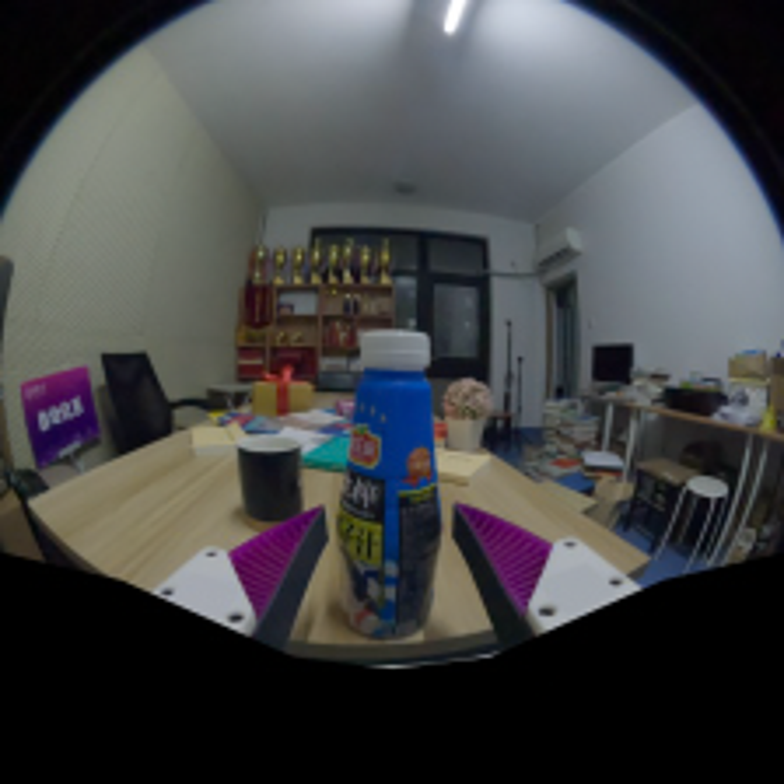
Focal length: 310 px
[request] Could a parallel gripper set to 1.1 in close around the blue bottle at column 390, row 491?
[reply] No
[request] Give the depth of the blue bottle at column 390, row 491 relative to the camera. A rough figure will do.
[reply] 0.15 m
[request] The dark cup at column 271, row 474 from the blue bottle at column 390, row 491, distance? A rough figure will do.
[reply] 0.21 m
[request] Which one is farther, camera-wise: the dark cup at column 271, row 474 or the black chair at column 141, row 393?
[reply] The black chair
